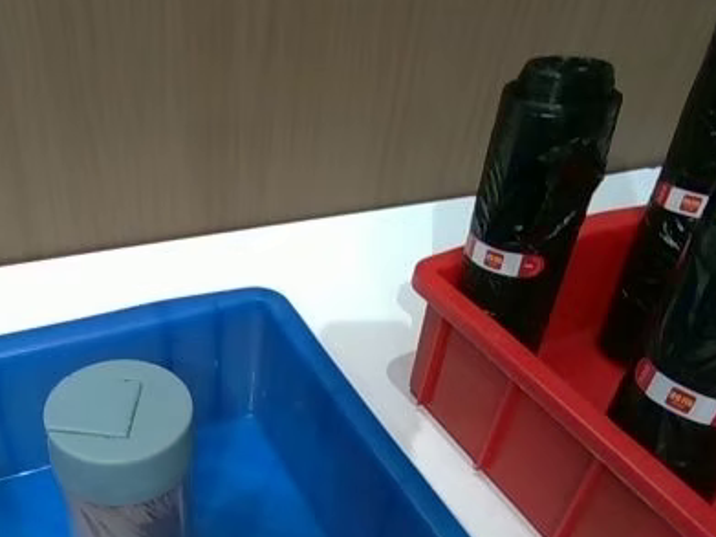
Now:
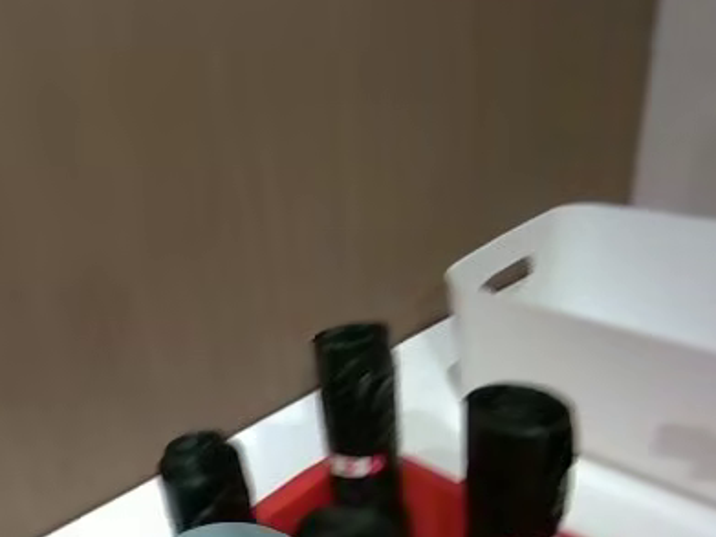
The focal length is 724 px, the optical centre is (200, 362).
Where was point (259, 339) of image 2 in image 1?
hidden
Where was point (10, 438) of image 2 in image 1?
[253, 96]
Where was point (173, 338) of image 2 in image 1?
[462, 44]
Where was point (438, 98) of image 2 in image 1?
out of view
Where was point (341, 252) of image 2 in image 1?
[690, 9]
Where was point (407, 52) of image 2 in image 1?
out of view
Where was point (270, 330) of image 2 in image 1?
hidden
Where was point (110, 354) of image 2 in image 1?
[391, 35]
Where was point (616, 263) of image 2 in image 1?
out of view
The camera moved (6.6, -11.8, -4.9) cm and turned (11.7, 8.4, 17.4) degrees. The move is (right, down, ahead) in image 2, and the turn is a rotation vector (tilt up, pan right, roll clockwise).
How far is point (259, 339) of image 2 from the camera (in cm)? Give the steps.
Match in image 1: hidden, so can't triangulate
Depth by eye ~ 61.1 cm
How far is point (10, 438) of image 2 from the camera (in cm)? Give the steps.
Match in image 1: (253, 96)
Lens distortion: small
Corrected for the turn = (253, 96) rotated by (-11.7, -8.4, -17.4) degrees = (91, 263)
Shift in y = 263 - 438 = -175 px
Pixels from centre = 263 - 362 = -99 px
Depth = (focal length * move down - pixels from centre * move ahead) / shift = (724 * (-11.8) - (-99) * (-4.9)) / (-175) = (-8543.2 - 485.1) / (-175) = -9028.3 / (-175) = 51.6 cm
